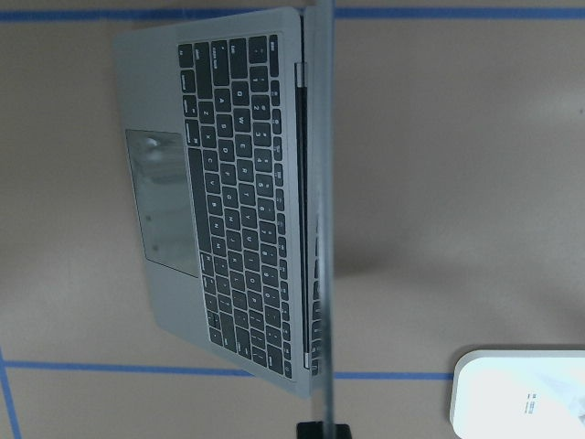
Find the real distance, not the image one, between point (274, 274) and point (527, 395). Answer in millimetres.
334 millimetres
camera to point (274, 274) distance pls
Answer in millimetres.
328 millimetres
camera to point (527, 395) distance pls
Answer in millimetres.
459 millimetres
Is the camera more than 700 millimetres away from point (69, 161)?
no
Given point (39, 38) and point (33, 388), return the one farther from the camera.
point (33, 388)
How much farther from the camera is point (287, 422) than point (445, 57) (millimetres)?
128 millimetres
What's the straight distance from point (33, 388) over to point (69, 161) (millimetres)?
285 millimetres
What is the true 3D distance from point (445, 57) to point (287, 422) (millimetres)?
420 millimetres
